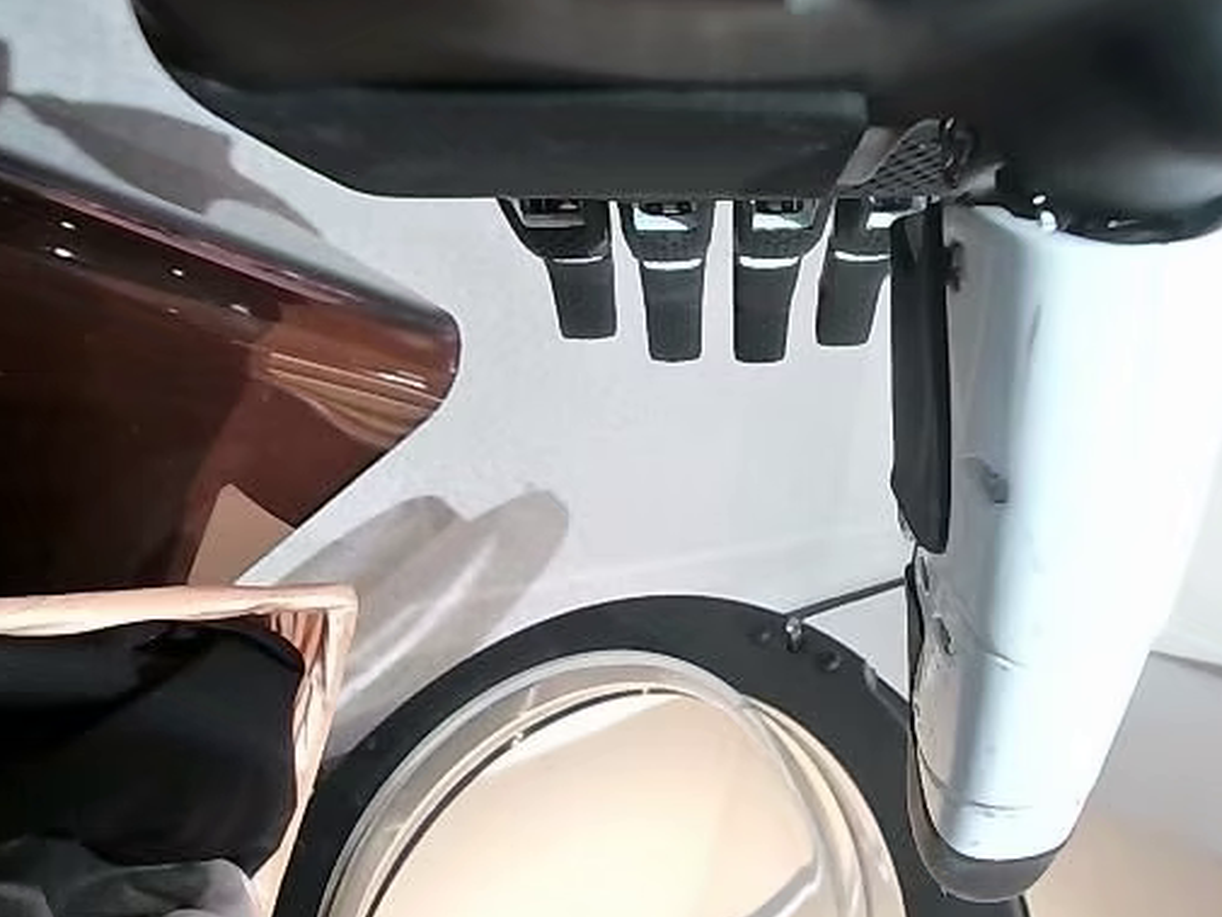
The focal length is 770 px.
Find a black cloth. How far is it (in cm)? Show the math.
Position in the image: (136, 741)
Opposite edges: (116, 630), (116, 862)
Size in pixels = 862 - 630 = 232 px
Real size: about 6.9 cm
Depth = focal length * real size / size in pixels = 770 * 6.9 / 232 = 22.9 cm
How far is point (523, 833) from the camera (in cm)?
49.3
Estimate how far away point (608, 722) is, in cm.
48.3
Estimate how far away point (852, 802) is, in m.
0.406
